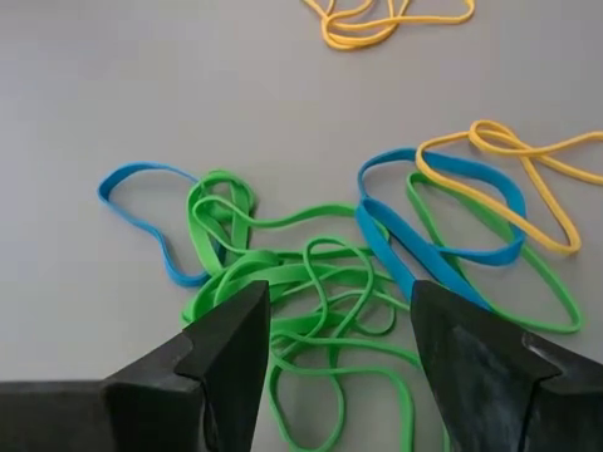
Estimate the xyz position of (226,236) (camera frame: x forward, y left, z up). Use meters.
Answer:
(0.160, 0.029, -0.004)

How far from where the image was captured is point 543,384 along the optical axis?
56mm

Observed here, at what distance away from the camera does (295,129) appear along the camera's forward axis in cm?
19.1

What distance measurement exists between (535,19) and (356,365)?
0.663ft

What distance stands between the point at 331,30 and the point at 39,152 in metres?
0.164

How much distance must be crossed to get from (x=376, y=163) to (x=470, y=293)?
66mm

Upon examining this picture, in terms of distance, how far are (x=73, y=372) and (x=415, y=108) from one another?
17.9 cm

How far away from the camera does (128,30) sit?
24.4 centimetres

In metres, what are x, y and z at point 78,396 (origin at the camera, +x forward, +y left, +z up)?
(0.035, 0.019, -0.015)

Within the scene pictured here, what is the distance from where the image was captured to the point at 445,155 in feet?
0.552

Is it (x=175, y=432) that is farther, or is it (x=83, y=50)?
(x=83, y=50)

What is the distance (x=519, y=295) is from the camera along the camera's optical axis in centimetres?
14.2

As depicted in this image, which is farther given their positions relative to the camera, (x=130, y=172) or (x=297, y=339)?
(x=130, y=172)

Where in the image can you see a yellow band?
(543, 192)

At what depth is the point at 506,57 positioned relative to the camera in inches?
7.90

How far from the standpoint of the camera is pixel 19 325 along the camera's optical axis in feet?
0.513

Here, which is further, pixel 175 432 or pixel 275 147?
pixel 275 147

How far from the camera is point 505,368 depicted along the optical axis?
64 millimetres
